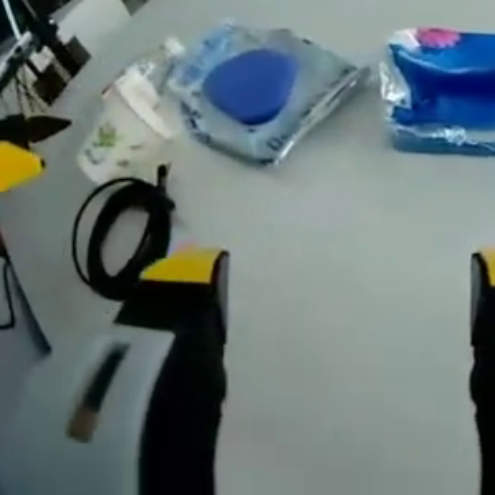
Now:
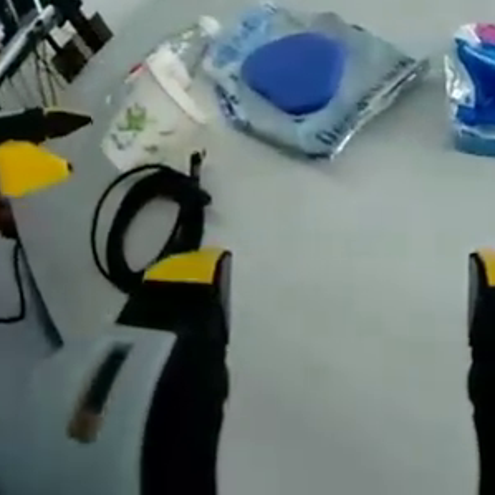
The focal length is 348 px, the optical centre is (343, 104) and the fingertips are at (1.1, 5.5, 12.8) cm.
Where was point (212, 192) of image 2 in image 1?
[177, 200]
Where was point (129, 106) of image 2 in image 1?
[101, 125]
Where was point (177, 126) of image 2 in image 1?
[146, 141]
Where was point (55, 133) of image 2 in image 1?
[36, 137]
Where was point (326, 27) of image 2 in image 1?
[280, 42]
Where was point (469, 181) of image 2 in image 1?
[408, 179]
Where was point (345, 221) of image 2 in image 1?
[292, 220]
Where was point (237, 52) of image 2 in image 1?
[199, 70]
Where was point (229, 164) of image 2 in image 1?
[192, 174]
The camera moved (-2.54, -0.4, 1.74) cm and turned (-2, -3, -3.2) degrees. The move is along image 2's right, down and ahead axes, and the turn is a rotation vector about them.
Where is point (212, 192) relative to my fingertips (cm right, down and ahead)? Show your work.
Same point in image 1: (177, 200)
Lens distortion: too large to triangulate
Depth by eye ≈ 23.7 cm
Right of the camera ≈ -9.6 cm
Down from the camera ≈ 6.5 cm
Offset = (right, down, depth) - fingertips = (-9.6, 6.5, 23.7) - (1.1, 5.5, 12.8) = (-10.7, 1.0, 10.9) cm
Between the fingers? no
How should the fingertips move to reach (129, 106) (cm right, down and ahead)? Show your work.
Same point in image 1: (101, 125)
Lens distortion: too large to triangulate
Depth by eye ≈ 24.4 cm
Right of the camera ≈ -17.3 cm
Down from the camera ≈ 0.2 cm
Offset = (right, down, depth) - fingertips = (-17.3, 0.2, 24.4) - (1.1, 5.5, 12.8) = (-18.4, -5.3, 11.6) cm
Between the fingers? no
